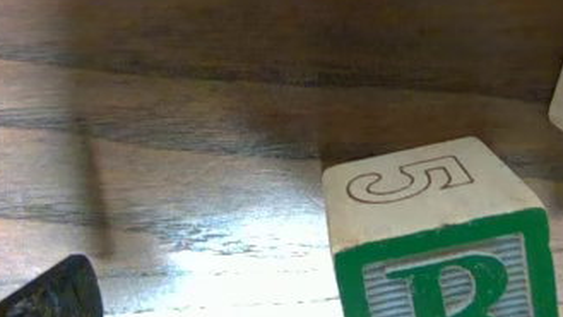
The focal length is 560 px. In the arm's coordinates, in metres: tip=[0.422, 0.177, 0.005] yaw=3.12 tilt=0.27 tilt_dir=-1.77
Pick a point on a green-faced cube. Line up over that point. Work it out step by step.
Green-faced cube: pixel (437, 216)
Spot straight below the gripper: (322, 261)
Offset right in the image ~ 0.015 m
Offset up in the image ~ 0.020 m
Image right, in the arm's axes = (cos(yaw), sin(yaw)) = (cos(3.12), sin(3.12)) = (-1.000, 0.022)
Image up, in the arm's axes = (-sin(yaw), cos(yaw)) = (-0.022, -1.000)
Move = offset right * image right + offset up * image up = 0.015 * (-1.000, 0.022) + 0.020 * (-0.022, -1.000) = (-0.015, -0.020) m
Goal = tip + move = (0.422, 0.177) + (-0.015, -0.020) = (0.407, 0.157) m
Distance to move = sqrt((-0.015)**2 + (-0.020)**2) = 0.025 m
Lined up before moving (within 0.02 m)? 0.025 >= 0.02, so no
